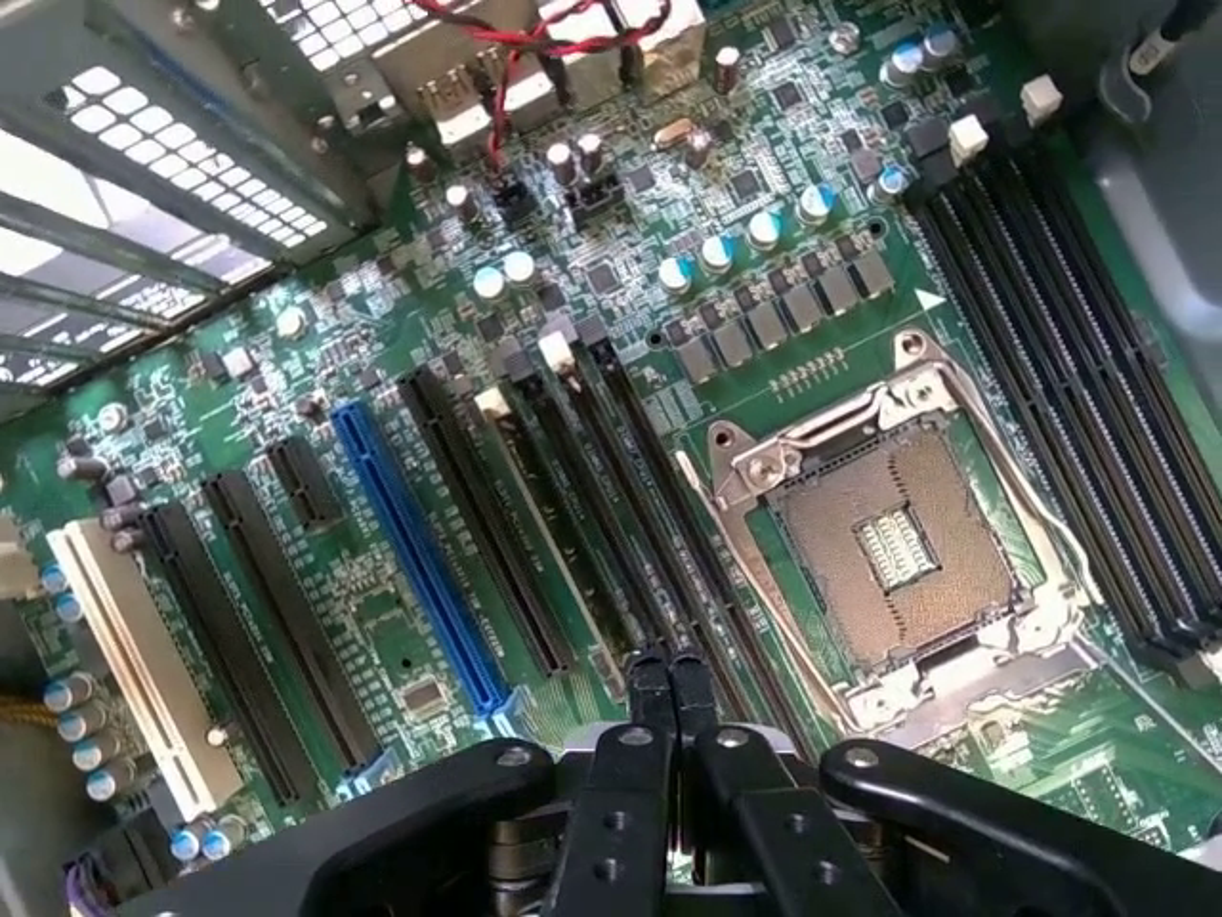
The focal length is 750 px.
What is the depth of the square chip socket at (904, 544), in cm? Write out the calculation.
True size ≈ 8.5 cm
Endpoints: (829, 403), (985, 696)
Apparent size = √((985 - 829)² + (696 - 403)²) = 332 px
Depth = focal length · true size / apparent size = 750 · 8.5 / 332 = 19.2 cm
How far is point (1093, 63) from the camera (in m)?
0.182
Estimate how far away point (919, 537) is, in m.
0.201
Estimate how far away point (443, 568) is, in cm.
20.5
